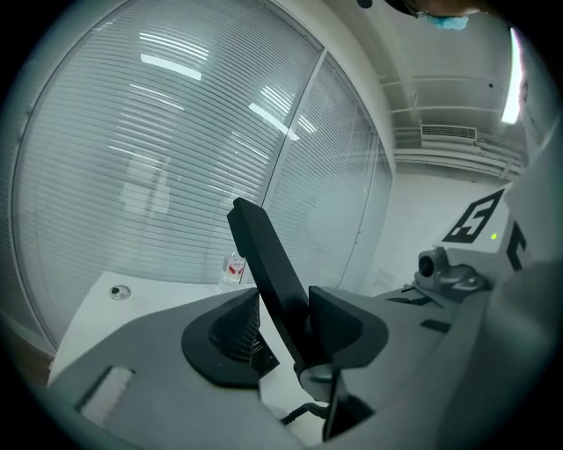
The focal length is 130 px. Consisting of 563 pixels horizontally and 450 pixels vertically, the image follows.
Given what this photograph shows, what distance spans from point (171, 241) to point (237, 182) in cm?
31.9

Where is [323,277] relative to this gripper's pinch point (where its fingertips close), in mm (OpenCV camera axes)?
(314, 372, 884)

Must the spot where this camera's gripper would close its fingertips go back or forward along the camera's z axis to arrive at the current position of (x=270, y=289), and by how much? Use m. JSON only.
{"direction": "back", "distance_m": 0.024}

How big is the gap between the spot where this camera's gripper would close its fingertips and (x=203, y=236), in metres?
0.444

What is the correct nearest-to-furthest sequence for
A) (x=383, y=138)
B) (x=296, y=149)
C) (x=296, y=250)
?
(x=296, y=149) → (x=296, y=250) → (x=383, y=138)

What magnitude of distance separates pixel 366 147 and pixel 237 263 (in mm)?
1427

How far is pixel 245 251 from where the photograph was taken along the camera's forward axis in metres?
0.097

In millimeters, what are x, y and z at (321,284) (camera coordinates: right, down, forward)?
(312, 489, 999)

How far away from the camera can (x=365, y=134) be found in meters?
1.004

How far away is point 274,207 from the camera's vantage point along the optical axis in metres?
0.595

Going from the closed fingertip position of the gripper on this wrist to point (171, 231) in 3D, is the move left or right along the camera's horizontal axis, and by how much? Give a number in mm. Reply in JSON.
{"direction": "left", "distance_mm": 378}

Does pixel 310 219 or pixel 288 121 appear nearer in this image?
pixel 288 121

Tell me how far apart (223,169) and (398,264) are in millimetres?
2463

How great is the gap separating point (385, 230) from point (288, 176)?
209.4cm

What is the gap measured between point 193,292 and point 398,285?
2.481 meters

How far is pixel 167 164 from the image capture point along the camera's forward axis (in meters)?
0.315

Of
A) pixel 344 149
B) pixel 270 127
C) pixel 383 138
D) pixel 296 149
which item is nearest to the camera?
pixel 270 127

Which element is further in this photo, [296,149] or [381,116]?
[381,116]

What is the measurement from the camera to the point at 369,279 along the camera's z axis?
1830 millimetres

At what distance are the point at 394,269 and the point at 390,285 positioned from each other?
59.0cm

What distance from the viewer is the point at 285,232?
665 mm

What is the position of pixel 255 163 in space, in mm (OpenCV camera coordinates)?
(-110, -246, 500)

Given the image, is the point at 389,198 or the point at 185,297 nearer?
the point at 185,297

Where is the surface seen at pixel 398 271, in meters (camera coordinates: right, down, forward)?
(1.768, 0.724, 1.599)

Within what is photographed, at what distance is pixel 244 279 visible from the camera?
1.743 ft

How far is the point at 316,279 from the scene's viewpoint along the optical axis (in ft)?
3.076

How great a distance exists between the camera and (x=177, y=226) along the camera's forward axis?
37.6cm
